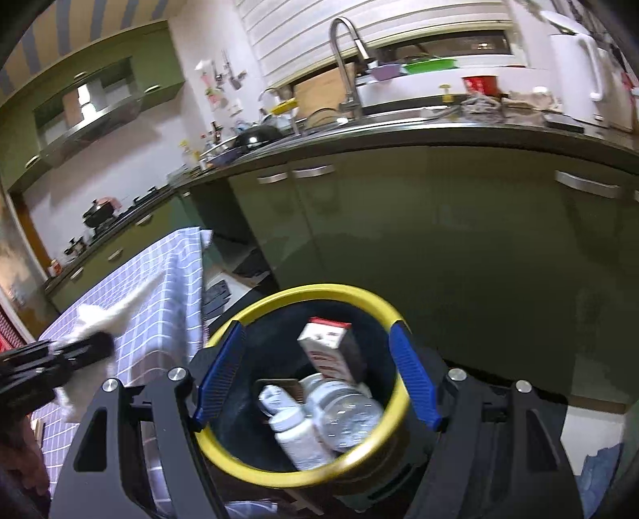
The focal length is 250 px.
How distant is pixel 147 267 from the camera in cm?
43.9

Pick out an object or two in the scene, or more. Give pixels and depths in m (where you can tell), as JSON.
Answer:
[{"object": "bin", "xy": [255, 469], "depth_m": 0.135}, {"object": "cabinet doors", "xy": [441, 248], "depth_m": 0.493}, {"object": "tap", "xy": [335, 44]}]

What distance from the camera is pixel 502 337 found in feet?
1.606

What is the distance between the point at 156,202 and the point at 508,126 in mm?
1838

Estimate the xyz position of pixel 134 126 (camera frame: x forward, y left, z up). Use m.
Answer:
(1.479, 1.616, 1.177)

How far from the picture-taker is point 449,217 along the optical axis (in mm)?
436

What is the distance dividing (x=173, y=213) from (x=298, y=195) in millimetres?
1265

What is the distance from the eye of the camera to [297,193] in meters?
0.702

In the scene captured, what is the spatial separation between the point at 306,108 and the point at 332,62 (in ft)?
0.934

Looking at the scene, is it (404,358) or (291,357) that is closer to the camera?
(404,358)

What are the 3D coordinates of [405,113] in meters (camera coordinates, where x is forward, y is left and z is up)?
(0.695, -0.290, 0.491)

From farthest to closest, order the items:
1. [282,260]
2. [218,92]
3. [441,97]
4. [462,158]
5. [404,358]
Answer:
[218,92], [282,260], [441,97], [462,158], [404,358]

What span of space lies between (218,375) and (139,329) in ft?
0.914

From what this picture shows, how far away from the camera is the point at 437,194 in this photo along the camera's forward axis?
42.7 centimetres

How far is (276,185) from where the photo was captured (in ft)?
2.438

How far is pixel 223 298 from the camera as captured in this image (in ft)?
5.174

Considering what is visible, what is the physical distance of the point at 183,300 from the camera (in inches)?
13.62

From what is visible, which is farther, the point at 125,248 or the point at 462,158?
the point at 125,248
